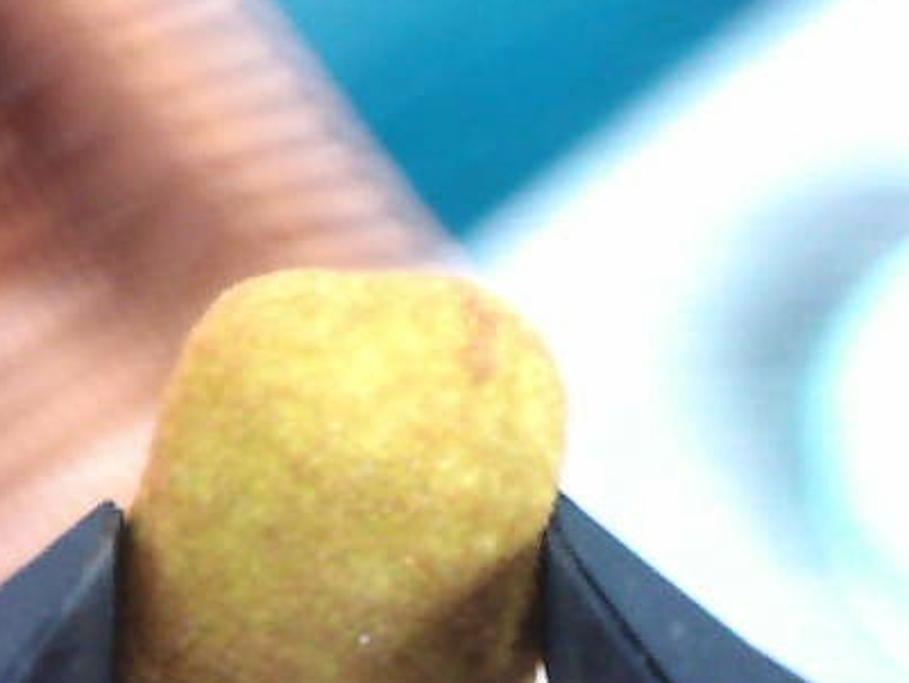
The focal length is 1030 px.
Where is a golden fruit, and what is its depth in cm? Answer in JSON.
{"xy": [338, 536], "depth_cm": 10.1}
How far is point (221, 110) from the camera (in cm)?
22.8
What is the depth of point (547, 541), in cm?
10.8
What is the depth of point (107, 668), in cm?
10.8
